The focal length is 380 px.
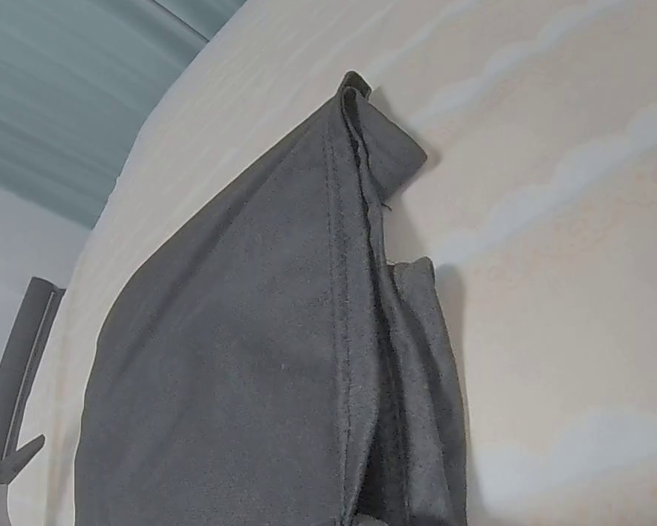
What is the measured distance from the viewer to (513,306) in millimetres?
104

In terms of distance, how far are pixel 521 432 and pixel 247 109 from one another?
384mm

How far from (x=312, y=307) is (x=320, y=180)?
0.063m

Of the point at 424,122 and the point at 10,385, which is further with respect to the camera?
the point at 10,385

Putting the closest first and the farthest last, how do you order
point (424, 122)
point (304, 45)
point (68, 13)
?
point (424, 122) → point (304, 45) → point (68, 13)

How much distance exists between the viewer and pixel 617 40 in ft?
0.385

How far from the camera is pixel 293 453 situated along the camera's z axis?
0.394ft

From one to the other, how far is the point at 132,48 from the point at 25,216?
1395 mm

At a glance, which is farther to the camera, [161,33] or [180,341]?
[161,33]

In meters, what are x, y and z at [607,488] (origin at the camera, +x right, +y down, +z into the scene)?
(0.063, 0.048, 0.064)

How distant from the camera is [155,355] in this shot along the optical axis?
0.221m

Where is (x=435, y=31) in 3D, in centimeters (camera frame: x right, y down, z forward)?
(6.0, -13.5, 20.5)

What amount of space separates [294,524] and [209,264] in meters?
0.149

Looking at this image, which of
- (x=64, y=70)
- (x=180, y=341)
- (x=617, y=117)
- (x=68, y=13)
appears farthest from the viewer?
(x=64, y=70)

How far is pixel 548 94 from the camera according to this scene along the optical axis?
0.429 feet

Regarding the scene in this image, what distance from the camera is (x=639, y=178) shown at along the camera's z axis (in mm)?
93

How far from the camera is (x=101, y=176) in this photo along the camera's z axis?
6.627 ft

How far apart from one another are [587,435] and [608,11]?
0.166 metres

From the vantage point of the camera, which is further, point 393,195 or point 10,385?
point 10,385

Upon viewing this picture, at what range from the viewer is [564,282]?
0.097 m

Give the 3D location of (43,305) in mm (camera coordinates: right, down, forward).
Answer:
(-1764, 204, 2052)

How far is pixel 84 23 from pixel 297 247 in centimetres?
183.8

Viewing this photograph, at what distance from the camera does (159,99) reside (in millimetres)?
1662
